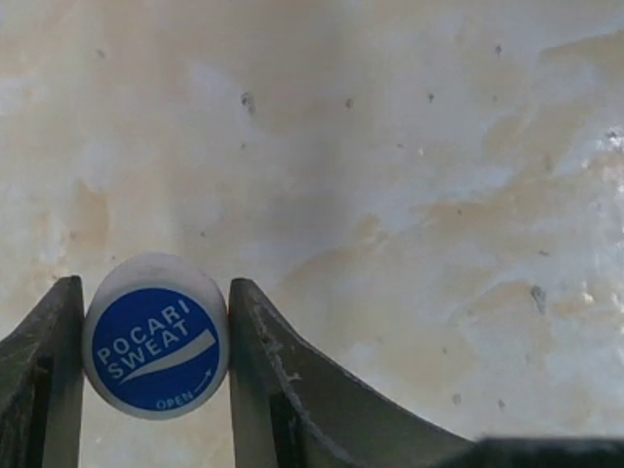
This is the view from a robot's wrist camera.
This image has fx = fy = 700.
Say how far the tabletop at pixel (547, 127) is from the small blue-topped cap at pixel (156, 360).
105 mm.

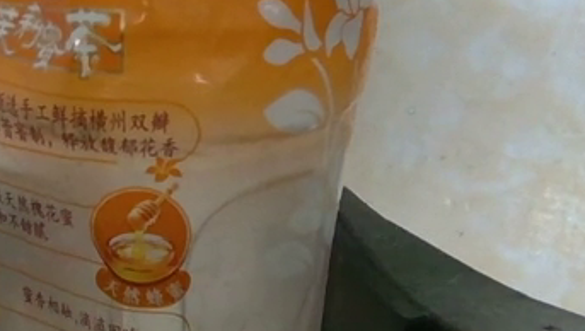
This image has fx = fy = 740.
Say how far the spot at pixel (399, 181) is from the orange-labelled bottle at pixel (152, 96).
256 mm.

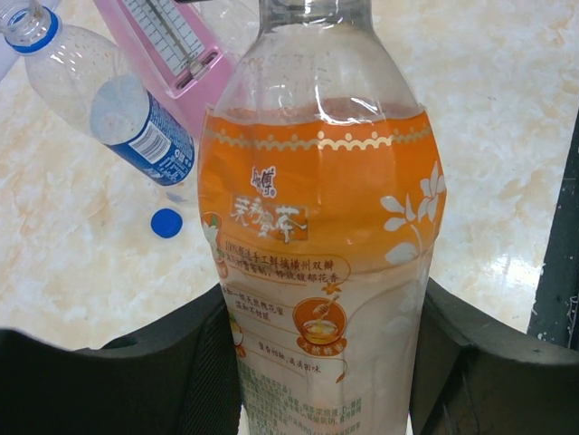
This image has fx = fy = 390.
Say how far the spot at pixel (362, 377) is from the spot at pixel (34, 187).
515 mm.

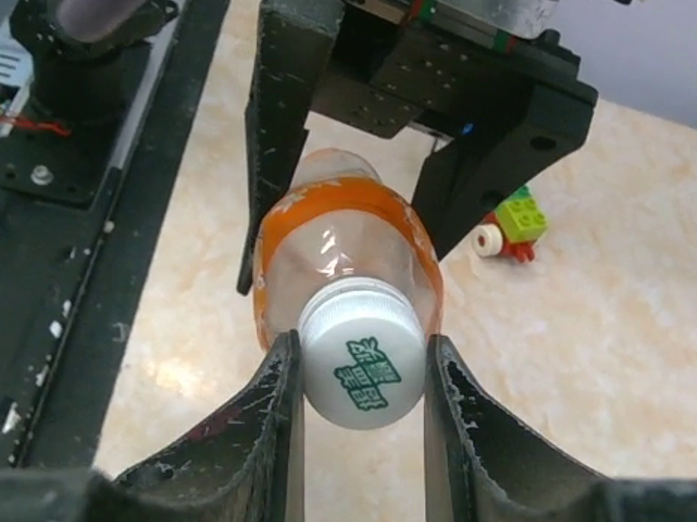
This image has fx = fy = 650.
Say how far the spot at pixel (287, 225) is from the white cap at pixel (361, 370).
60 mm.

